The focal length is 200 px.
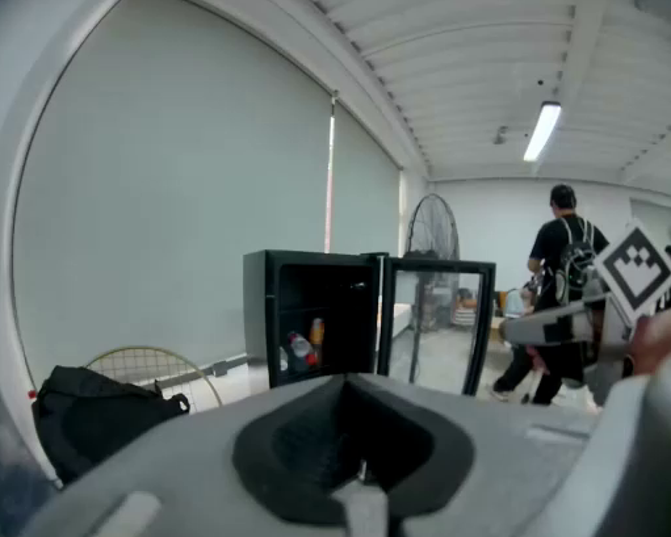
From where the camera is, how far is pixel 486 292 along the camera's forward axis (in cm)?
56.9

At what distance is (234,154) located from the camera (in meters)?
0.968

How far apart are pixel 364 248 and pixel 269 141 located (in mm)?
1387

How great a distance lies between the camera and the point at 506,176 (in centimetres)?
276.8

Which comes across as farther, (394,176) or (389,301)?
(394,176)

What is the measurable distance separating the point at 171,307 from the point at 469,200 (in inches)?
176.51

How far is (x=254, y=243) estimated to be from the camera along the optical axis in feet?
3.708

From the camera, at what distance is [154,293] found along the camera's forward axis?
72.1cm

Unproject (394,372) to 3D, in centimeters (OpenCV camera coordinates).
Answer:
(21.8, 38.2, 65.7)

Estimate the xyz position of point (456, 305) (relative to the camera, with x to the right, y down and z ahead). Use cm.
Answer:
(41.9, 12.5, 61.6)

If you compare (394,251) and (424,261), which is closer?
(424,261)

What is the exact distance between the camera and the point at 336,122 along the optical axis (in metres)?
1.652

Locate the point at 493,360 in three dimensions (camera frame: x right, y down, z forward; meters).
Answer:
(1.758, 1.011, 1.721)

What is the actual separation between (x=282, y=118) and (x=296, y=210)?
674mm

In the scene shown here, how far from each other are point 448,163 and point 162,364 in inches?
181.01

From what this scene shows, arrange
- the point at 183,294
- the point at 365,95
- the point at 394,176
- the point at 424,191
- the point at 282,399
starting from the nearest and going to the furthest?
the point at 282,399 → the point at 183,294 → the point at 365,95 → the point at 394,176 → the point at 424,191

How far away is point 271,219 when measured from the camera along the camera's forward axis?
3.970ft

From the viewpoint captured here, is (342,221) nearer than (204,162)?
No

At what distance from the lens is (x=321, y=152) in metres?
1.512

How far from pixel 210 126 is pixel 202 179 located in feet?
0.999

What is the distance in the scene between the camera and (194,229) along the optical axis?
0.859 meters

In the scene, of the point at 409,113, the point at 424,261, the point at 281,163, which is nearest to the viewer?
the point at 424,261

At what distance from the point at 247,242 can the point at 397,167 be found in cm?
275.9
